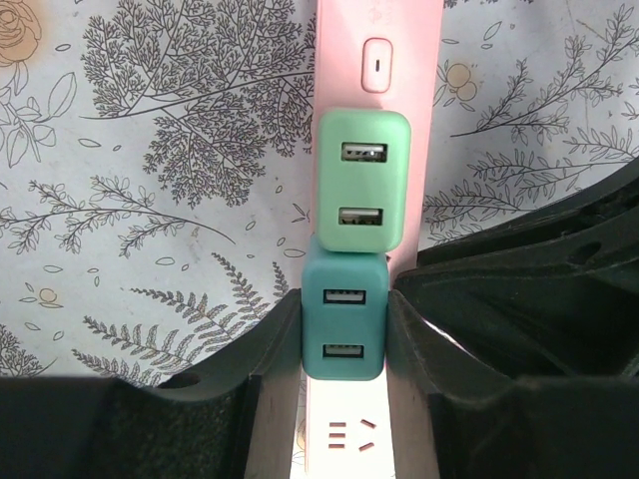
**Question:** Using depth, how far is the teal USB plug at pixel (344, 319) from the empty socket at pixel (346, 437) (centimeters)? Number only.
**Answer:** 10.0

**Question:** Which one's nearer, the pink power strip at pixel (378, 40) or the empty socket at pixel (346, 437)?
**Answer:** pink power strip

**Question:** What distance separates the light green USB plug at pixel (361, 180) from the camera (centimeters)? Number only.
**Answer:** 11.8

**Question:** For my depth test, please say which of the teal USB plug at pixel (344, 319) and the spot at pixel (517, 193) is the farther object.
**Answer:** spot at pixel (517, 193)

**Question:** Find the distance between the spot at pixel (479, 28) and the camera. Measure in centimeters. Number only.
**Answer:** 17.2

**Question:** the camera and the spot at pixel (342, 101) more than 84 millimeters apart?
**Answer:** yes

